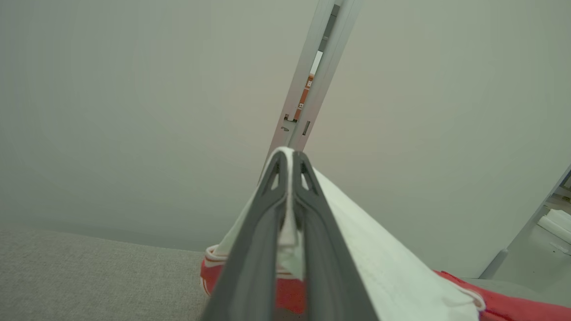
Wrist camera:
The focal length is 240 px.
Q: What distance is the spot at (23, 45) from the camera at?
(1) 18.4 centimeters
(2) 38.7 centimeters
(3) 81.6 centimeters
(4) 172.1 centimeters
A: (2) 38.7 centimeters
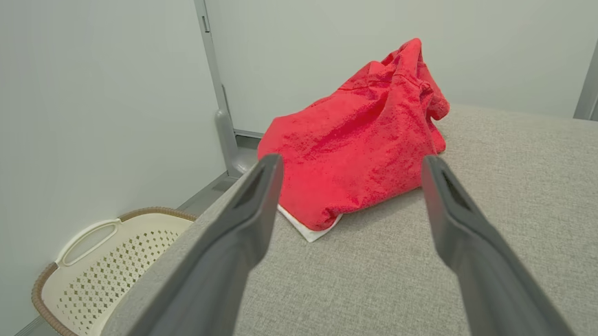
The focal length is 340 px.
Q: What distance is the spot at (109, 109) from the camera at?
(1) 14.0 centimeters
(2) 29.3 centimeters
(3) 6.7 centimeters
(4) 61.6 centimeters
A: (4) 61.6 centimeters
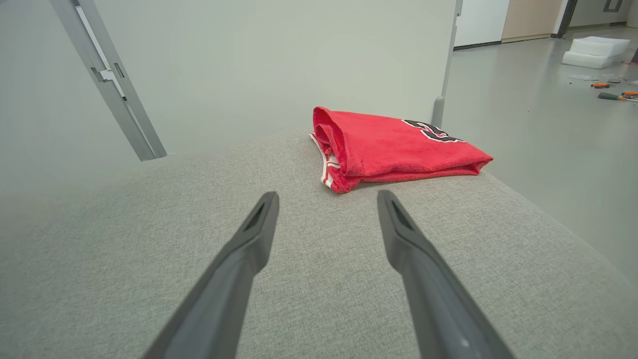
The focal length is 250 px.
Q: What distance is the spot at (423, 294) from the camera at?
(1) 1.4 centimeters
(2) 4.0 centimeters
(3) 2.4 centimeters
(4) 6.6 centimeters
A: (4) 6.6 centimeters
